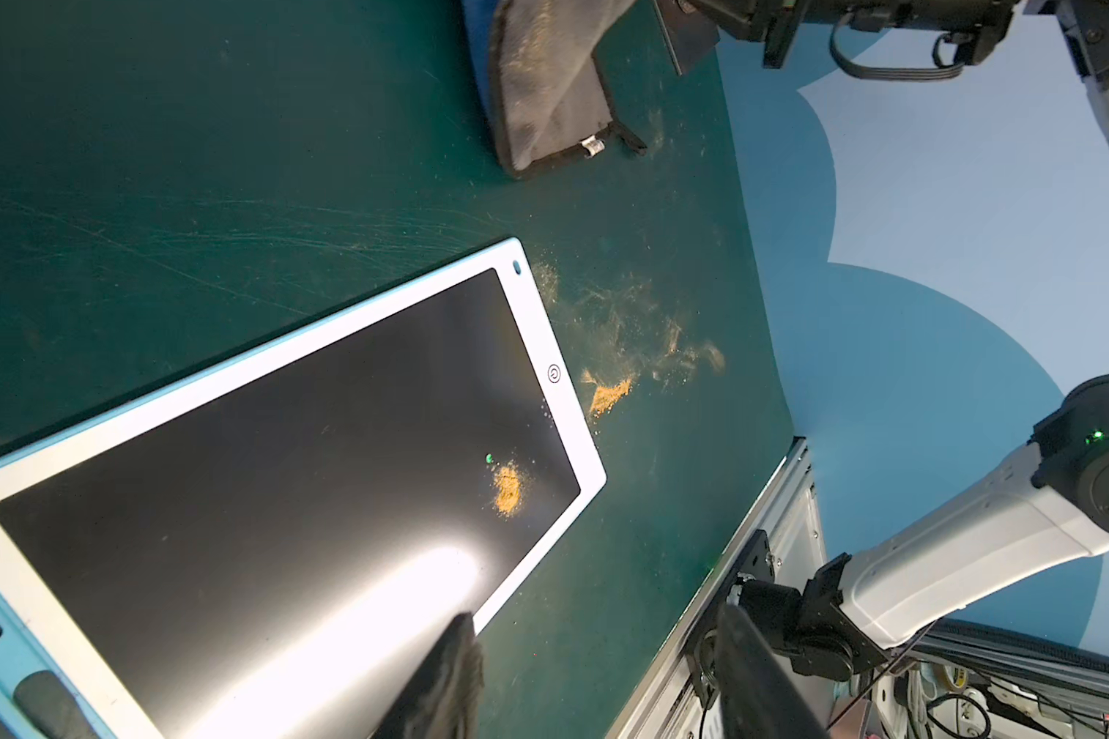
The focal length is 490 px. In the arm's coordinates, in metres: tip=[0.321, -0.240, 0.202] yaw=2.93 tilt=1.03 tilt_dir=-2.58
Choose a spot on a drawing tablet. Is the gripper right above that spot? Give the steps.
Drawing tablet: at (286, 469)
Where the gripper would land: (270, 505)
Offset right in the picture ≈ 0.004 m
Offset up in the picture ≈ 0.013 m
Picture right, in the arm's axes = (cos(yaw), sin(yaw)) = (cos(2.93), sin(2.93)) = (-0.978, 0.210)
Picture up, in the arm's axes = (-sin(yaw), cos(yaw)) = (-0.210, -0.978)
Move = offset right × picture right + offset up × picture up = 0.004 × (-0.978, 0.210) + 0.013 × (-0.210, -0.978) = (-0.007, -0.012) m
Goal = tip + move = (0.321, -0.240) + (-0.007, -0.012) = (0.314, -0.252) m
Length of the move = √((-0.007)² + (-0.012)²) = 0.014 m
Lined up (within 0.02 m)? 0.014 < 0.02, so yes
